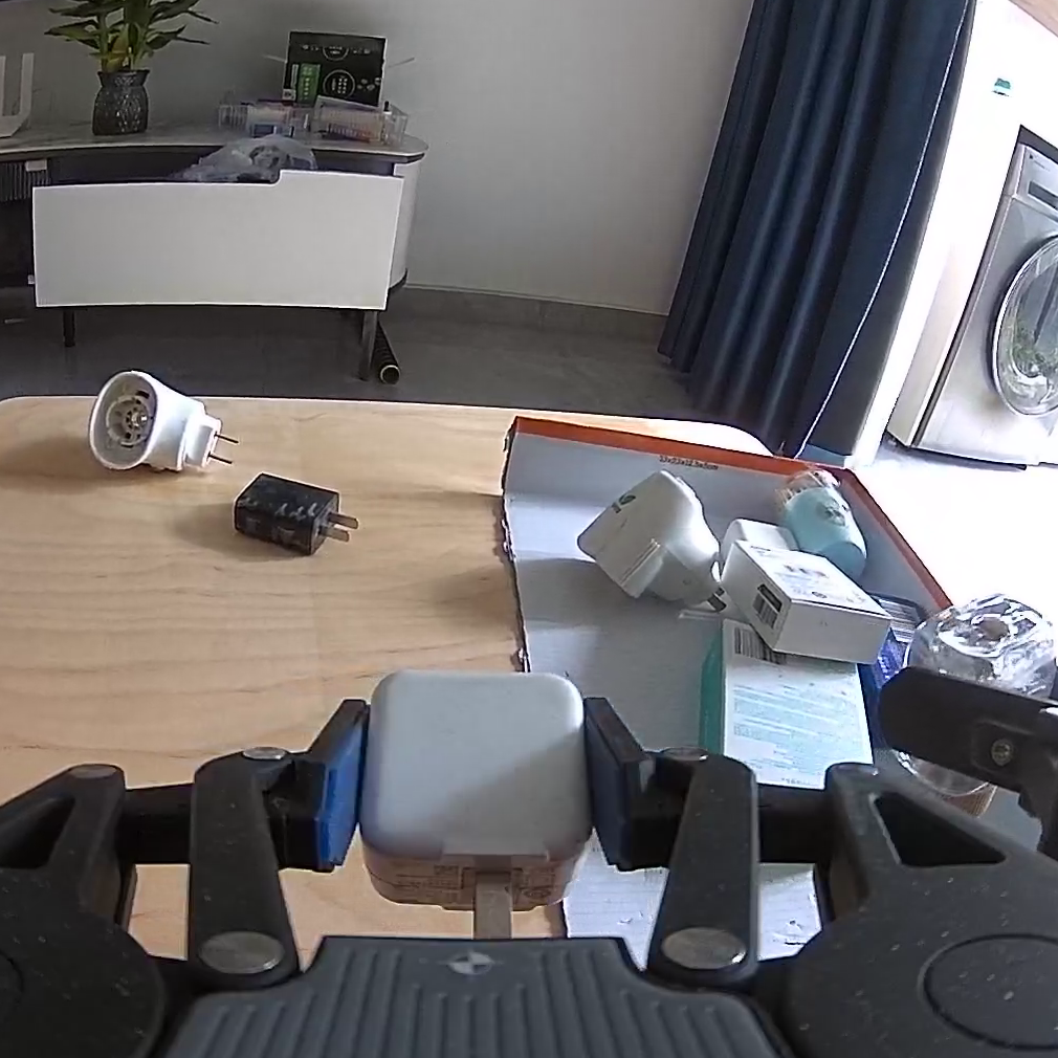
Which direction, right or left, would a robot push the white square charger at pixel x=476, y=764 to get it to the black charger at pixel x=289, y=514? left
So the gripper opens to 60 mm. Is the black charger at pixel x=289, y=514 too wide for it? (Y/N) N.
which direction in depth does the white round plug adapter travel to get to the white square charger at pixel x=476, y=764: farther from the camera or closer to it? closer
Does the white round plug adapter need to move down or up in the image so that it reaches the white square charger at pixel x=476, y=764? down
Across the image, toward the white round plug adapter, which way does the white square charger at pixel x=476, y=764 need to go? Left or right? left
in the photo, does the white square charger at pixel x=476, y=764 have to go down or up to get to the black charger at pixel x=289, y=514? up
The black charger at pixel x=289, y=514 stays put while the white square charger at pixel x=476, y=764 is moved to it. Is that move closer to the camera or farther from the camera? farther
